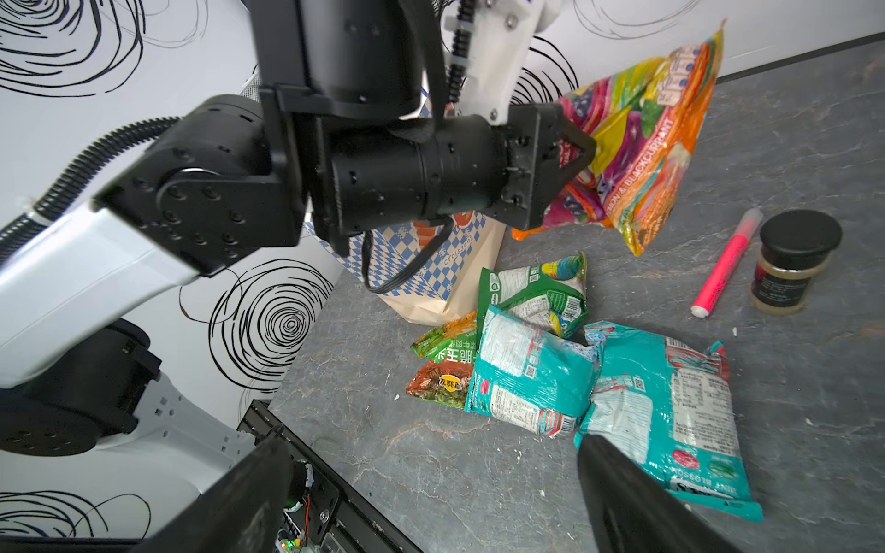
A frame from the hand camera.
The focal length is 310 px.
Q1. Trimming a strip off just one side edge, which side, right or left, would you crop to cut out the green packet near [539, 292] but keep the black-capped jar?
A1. Left.

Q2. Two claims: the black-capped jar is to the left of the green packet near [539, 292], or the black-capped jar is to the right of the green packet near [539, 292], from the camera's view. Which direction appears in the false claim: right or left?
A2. Left.

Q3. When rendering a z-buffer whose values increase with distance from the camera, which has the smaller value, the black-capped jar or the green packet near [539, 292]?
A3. The black-capped jar.

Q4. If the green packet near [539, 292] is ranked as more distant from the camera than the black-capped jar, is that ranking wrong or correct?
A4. Correct.

